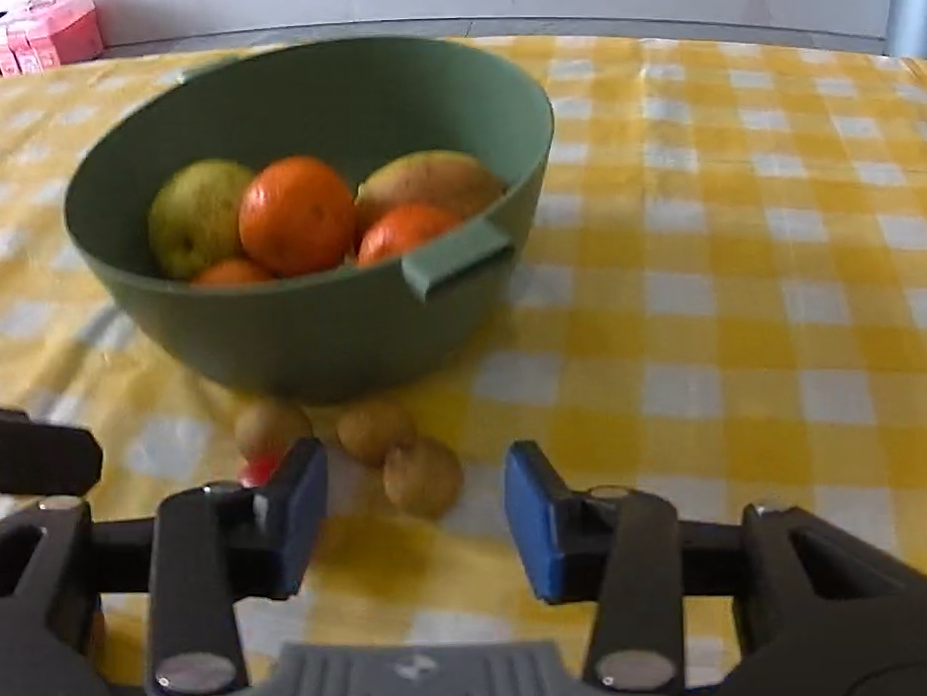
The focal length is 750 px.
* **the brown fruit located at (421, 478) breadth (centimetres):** 2.6
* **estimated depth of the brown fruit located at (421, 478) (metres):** 0.226
